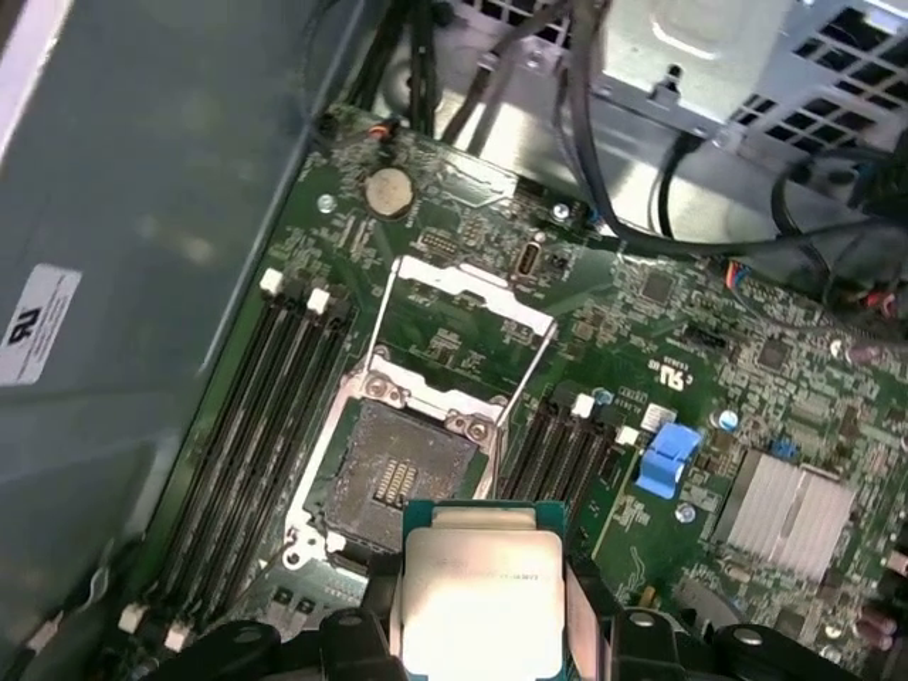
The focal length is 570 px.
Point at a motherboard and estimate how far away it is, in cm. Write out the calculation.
Pixel: (440, 339)
Edges: (211, 383), (864, 652)
Span in the image = √((864 − 211)² + (652 − 383)²) = 706 px
Actual span ≈ 30.4 cm
Distance from the camera = focal length × actual span / span in the image = 570 × 30.4 / 706 = 24.5 cm
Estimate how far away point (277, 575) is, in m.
0.239
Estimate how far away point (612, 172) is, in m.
0.259
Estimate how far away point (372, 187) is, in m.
0.238
